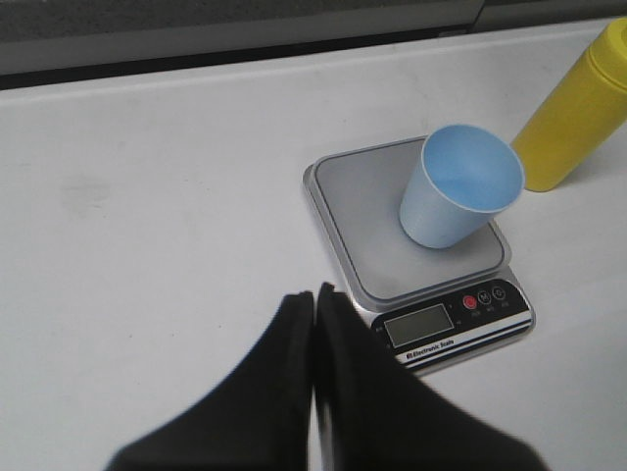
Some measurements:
Find the distance between the surface at x=174, y=226 and the surface at x=375, y=289. Use centimeters. Answer in a sentence.
Answer: Measured in 3D, the distance from the surface at x=174, y=226 to the surface at x=375, y=289 is 17.8 cm.
Need the farther of the surface at x=217, y=287 and the surface at x=123, y=60 from the camera. Answer in a sentence.
Answer: Comparing the surface at x=123, y=60 and the surface at x=217, y=287, the more distant object is the surface at x=123, y=60.
Can you see whether the surface at x=138, y=360 or the surface at x=174, y=226 is farther from the camera? Answer in a sentence.
Answer: Of the surface at x=138, y=360 and the surface at x=174, y=226, the more remote from the camera is the surface at x=174, y=226.
Tell me if the surface at x=58, y=275 is farther away than the surface at x=385, y=78. (Y/N)
Answer: N
Could you estimate how far the surface at x=375, y=289 is from the camera, in centimeters? Answer in a sentence.
Answer: In camera coordinates, the surface at x=375, y=289 has a depth of 37.4 cm.
